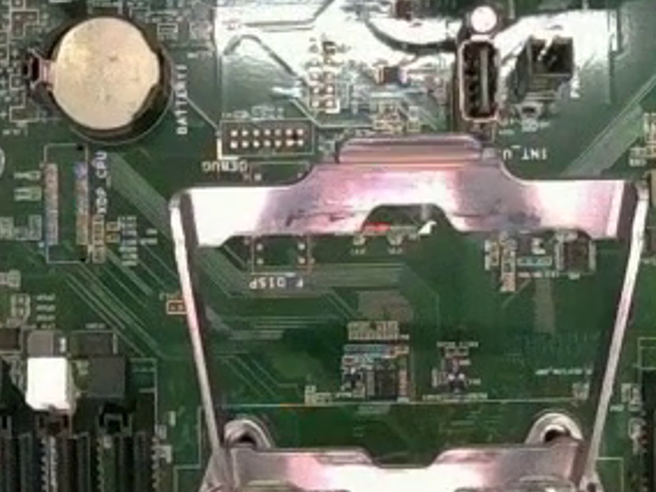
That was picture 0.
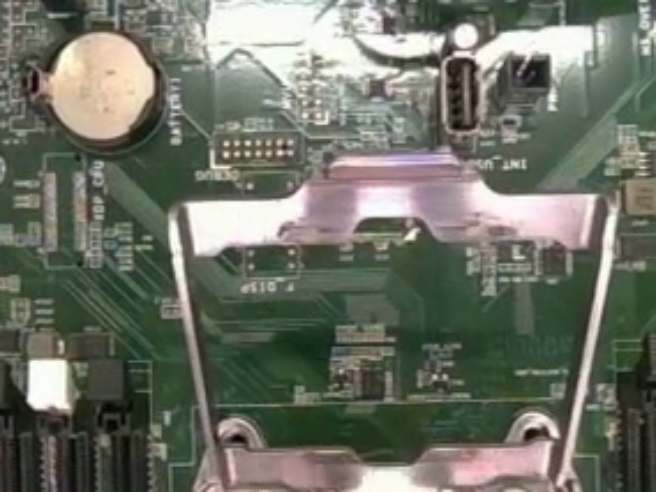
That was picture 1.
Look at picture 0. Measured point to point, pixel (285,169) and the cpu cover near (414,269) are 3 cm apart.
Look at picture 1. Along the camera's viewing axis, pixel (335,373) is 17 cm out.
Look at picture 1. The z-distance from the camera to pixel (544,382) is 17 cm.
